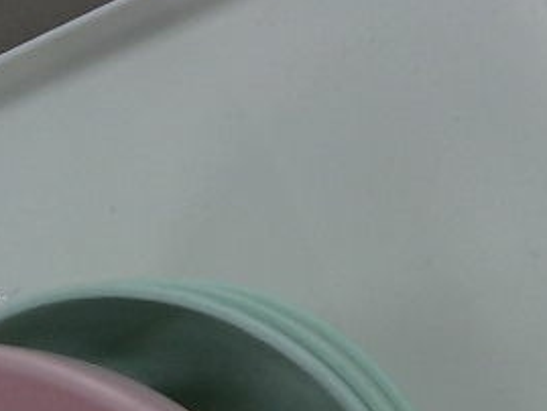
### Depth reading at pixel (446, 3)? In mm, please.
It's 267 millimeters away.

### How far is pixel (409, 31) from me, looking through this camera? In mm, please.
269 millimeters from the camera.

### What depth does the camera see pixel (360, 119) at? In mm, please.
271 millimeters, roughly.

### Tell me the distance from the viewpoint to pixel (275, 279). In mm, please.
About 274 millimeters.

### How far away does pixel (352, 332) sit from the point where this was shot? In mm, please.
267 millimeters.

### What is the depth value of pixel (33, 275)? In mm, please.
The depth is 295 millimeters.

